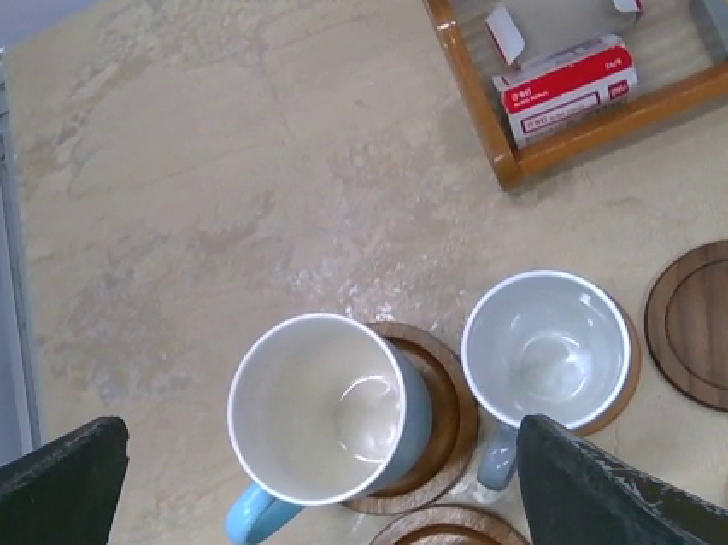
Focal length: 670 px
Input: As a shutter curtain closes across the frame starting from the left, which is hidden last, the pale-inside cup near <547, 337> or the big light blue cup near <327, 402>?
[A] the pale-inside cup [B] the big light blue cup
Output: A
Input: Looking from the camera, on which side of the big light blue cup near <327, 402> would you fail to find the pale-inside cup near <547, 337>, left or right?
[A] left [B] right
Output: A
